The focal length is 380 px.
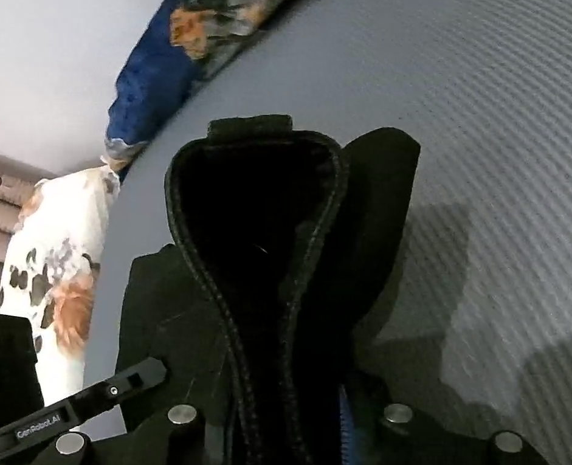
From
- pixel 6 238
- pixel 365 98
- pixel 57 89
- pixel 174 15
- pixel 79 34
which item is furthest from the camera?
pixel 6 238

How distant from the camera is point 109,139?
631 mm

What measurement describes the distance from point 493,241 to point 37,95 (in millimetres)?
858

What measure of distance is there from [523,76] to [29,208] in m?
1.016

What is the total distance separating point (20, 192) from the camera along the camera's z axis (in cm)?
92.8

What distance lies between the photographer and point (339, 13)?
0.904 feet

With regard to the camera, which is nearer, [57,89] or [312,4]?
[312,4]

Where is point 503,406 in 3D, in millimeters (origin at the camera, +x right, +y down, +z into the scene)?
(77, 61, 107)

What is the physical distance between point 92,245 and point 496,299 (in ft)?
2.379

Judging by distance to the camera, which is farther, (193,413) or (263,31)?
(263,31)

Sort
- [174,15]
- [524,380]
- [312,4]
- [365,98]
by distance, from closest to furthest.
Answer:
[524,380] → [365,98] → [312,4] → [174,15]

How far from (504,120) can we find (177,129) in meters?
0.455

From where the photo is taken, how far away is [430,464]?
6.1cm

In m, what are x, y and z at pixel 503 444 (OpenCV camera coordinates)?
(0.049, 0.047, 0.064)

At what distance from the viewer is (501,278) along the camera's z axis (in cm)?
12.5

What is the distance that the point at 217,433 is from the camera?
75 mm

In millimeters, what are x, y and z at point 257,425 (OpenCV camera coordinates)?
(-7, 44, 79)

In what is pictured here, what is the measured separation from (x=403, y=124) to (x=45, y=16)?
1.989ft

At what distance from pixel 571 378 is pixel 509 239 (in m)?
0.059

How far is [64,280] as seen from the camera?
2.161ft

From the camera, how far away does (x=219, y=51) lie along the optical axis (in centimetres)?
41.7

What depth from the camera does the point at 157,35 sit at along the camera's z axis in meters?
0.409

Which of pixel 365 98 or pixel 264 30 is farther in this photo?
pixel 264 30
